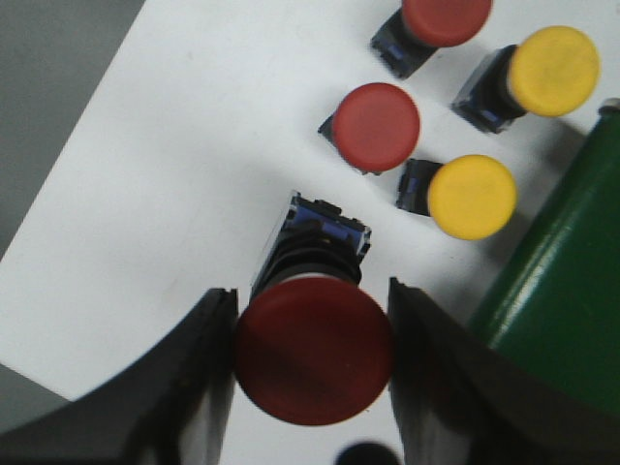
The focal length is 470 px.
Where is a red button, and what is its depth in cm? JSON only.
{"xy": [315, 343], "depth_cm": 10.9}
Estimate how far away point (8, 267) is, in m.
0.281
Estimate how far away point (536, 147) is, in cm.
28.0
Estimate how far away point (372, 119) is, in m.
0.203
